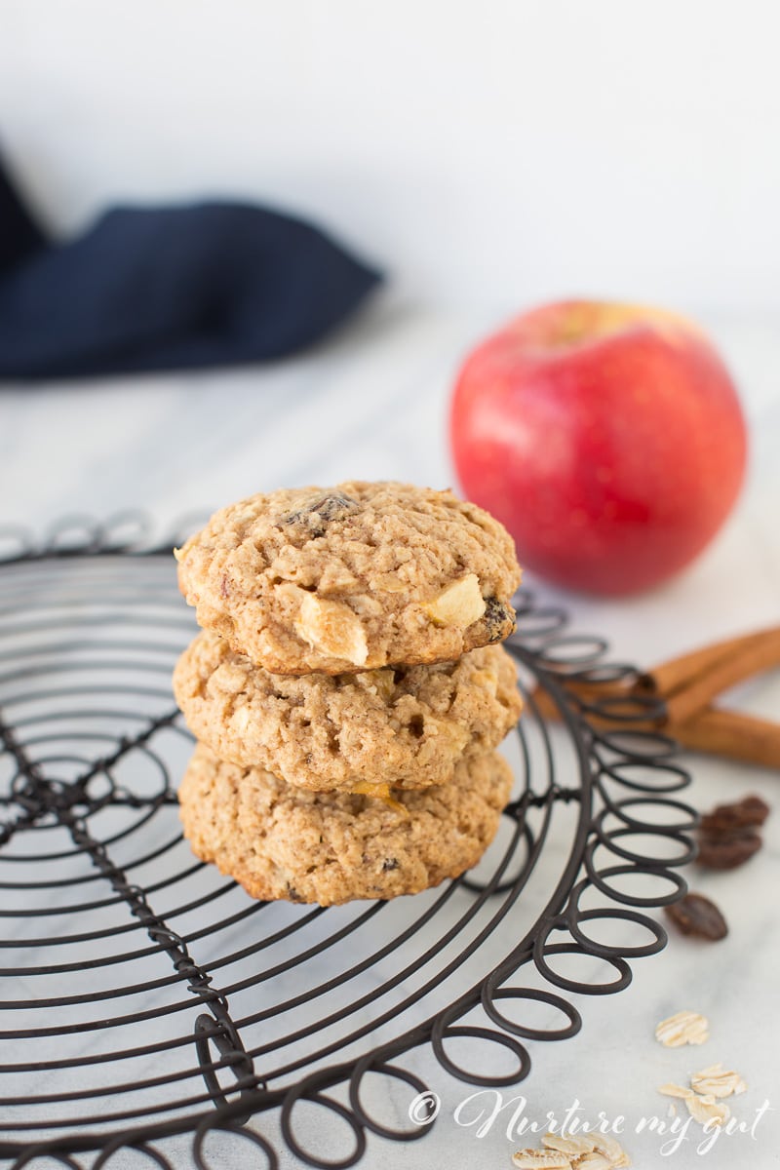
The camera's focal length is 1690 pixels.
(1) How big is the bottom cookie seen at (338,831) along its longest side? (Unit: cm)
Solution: 6.0 cm
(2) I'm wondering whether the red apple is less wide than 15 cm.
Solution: yes
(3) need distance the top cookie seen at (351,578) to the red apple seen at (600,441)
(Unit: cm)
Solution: 14.6 cm
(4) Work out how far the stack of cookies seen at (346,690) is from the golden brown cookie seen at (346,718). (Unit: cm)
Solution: 0.6 cm
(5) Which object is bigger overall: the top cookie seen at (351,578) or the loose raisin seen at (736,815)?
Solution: the top cookie
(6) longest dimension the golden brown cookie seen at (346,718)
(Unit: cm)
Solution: 6.2 cm
